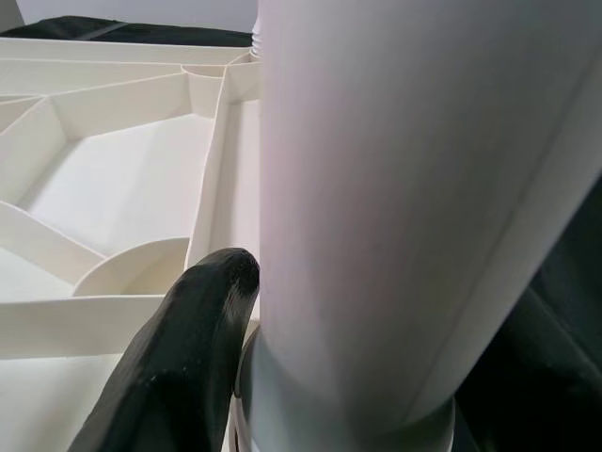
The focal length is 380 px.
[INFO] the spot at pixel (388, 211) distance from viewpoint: 4.9 centimetres
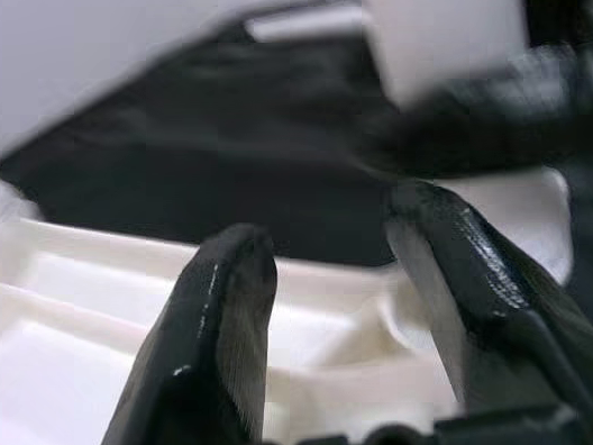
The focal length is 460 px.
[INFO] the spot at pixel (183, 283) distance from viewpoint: 7.4 centimetres
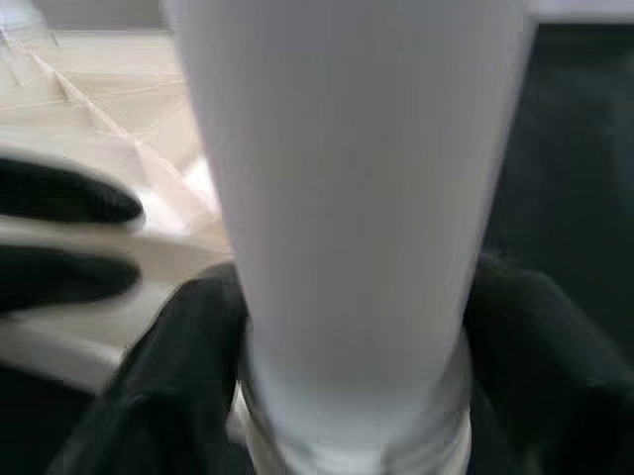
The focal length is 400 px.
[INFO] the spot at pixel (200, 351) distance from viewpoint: 6.1 centimetres
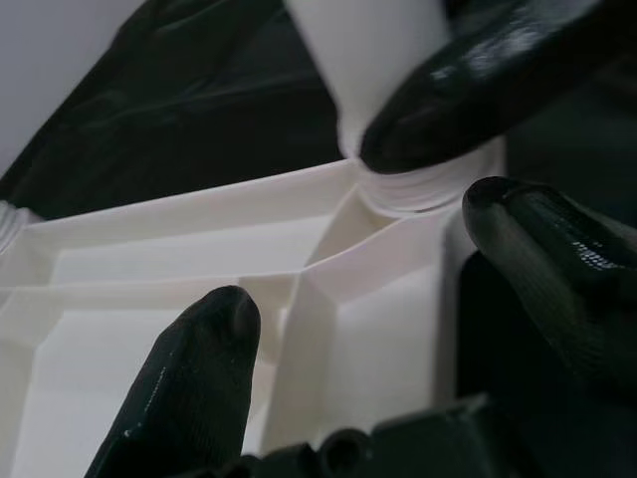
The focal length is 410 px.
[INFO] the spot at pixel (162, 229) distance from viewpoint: 26.0 centimetres
